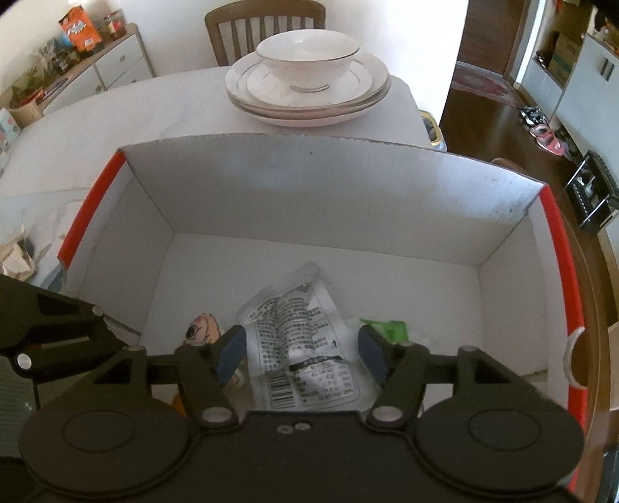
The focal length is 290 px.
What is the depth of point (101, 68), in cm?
64.0
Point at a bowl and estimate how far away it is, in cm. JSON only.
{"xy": [325, 53], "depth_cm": 25.3}
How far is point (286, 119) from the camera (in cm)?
25.9
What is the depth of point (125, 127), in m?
0.34
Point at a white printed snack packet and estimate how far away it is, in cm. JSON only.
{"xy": [304, 360], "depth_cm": 14.8}
